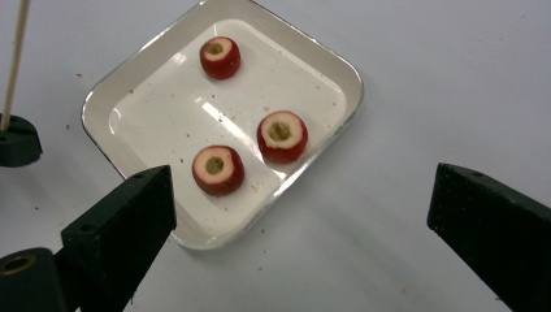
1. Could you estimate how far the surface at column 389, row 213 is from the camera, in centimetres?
Around 16 centimetres.
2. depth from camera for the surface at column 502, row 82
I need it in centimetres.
I'd estimate 19 centimetres.
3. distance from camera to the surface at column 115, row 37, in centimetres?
It's roughly 24 centimetres from the lens.
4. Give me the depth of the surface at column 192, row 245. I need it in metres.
It's 0.15 metres away.
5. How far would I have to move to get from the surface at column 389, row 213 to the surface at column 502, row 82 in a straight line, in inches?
5 inches
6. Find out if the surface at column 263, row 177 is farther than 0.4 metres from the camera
no
